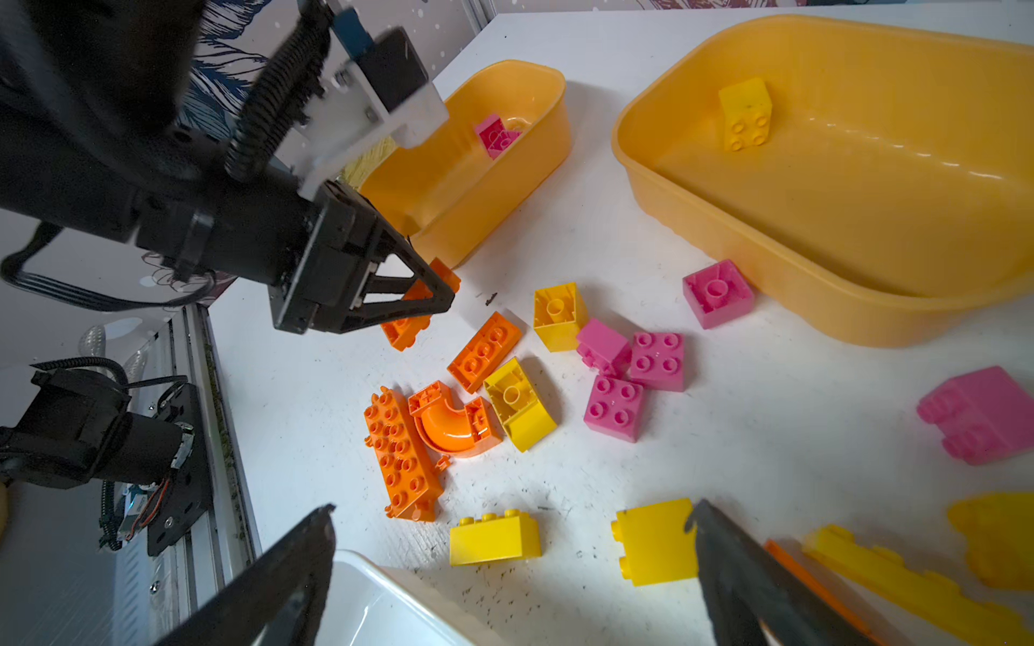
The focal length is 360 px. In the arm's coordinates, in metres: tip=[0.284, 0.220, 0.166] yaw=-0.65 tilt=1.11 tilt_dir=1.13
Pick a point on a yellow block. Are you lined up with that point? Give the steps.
Yellow block: pixel (928, 595)
Spot straight below the gripper: (616, 556)
Error right in the picture ~ 0.123 m
Error up in the picture ~ -0.017 m
Picture right, in the arm's axes = (cos(yaw), sin(yaw)) = (cos(-0.65), sin(-0.65)) = (0.796, -0.605)
Picture up, in the arm's axes = (-sin(yaw), cos(yaw)) = (0.605, 0.796)
Move = error right * picture right + error up * picture up = 0.123 * (0.796, -0.605) + (-0.017) * (0.605, 0.796) = (0.088, -0.088) m
New position = tip + move = (0.284, 0.220) + (0.088, -0.088) = (0.372, 0.132) m
Distance to move = sqrt(0.088**2 + (-0.088)**2) = 0.124 m
Lined up (within 0.02 m)? 0.124 >= 0.02, so no
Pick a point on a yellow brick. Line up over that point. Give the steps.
Yellow brick: pixel (745, 99)
Spot straight below the gripper: (616, 556)
Error right in the picture ~ 0.159 m
Error up in the picture ~ 0.284 m
Picture right, in the arm's axes = (cos(yaw), sin(yaw)) = (cos(-0.65), sin(-0.65)) = (0.796, -0.605)
Picture up, in the arm's axes = (-sin(yaw), cos(yaw)) = (0.605, 0.796)
Move = error right * picture right + error up * picture up = 0.159 * (0.796, -0.605) + 0.284 * (0.605, 0.796) = (0.298, 0.130) m
New position = tip + move = (0.284, 0.220) + (0.298, 0.130) = (0.582, 0.350) m
Distance to move = sqrt(0.298**2 + 0.130**2) = 0.325 m
Already lined up (within 0.02 m)? 0.325 >= 0.02, so no
